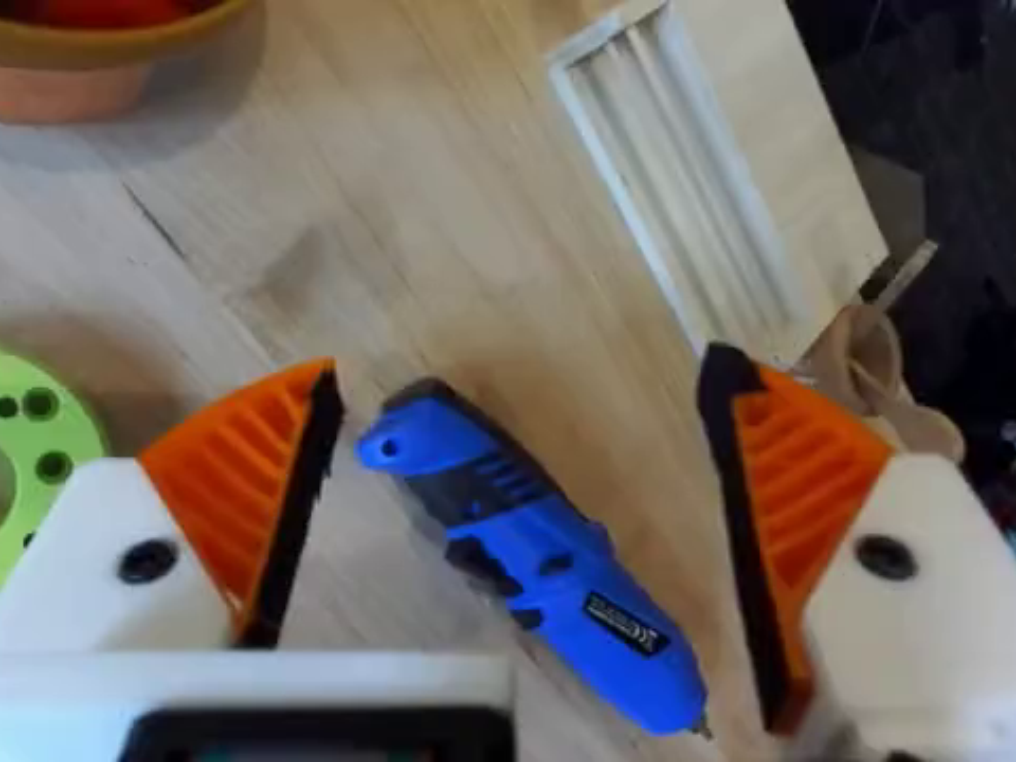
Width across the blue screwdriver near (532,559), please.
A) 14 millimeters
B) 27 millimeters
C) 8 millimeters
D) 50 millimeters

D)

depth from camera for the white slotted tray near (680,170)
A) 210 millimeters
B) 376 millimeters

B)

